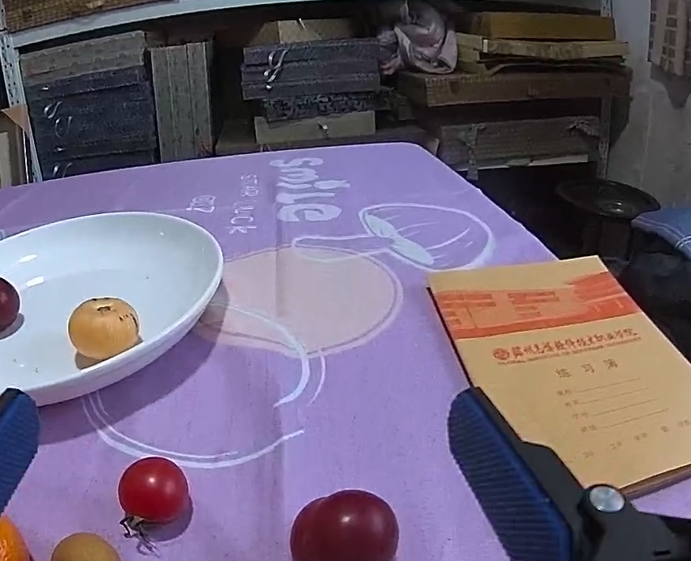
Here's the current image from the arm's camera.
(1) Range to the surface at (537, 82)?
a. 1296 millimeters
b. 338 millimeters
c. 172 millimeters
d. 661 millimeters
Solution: a
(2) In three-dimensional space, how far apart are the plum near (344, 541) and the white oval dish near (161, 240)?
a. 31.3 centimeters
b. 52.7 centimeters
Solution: a
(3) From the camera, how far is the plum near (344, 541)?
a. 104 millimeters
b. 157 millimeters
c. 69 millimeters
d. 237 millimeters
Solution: b
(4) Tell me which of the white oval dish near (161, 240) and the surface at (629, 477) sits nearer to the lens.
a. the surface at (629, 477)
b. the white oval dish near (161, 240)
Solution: a
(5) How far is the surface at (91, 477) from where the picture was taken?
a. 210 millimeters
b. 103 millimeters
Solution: a
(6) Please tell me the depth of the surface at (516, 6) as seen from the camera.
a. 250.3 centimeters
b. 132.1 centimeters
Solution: b
